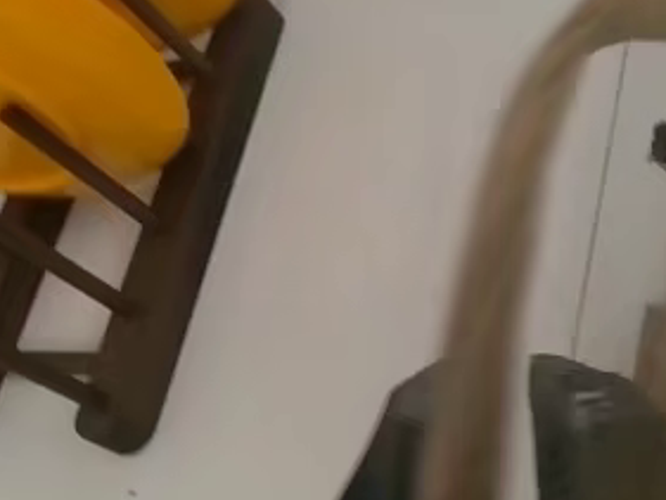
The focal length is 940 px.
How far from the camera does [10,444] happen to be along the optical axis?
0.399 metres

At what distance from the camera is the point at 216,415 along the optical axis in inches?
13.53

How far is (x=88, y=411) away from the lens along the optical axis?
1.134 ft

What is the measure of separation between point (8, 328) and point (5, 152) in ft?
0.272

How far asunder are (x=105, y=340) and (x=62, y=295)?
59 millimetres

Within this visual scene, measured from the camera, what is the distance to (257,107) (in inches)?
16.24

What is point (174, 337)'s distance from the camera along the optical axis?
1.185 ft

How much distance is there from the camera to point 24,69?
0.293 metres

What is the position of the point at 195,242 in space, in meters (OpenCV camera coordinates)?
(-0.052, -0.002, 0.367)

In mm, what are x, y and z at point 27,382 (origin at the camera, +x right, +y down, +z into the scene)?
(-130, 57, 411)

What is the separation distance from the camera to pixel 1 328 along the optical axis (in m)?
0.403

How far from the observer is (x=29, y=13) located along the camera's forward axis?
0.279m

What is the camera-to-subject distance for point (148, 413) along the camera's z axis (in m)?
0.351

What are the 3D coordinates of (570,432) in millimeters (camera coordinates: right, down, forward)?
(20, 16, 78)
